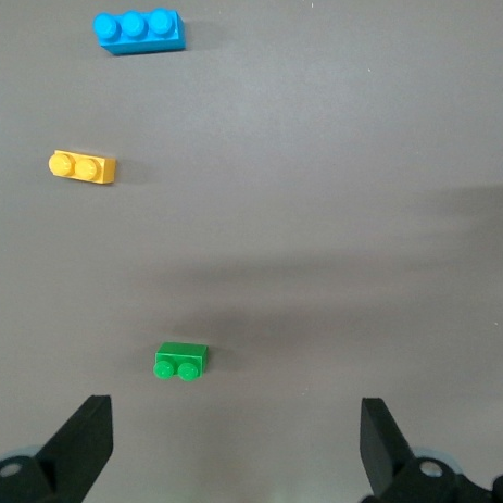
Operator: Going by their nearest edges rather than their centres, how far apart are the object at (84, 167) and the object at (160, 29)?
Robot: 12.4cm
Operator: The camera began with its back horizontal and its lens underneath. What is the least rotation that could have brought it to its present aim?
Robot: 12°
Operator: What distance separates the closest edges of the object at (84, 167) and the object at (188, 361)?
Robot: 22.8cm
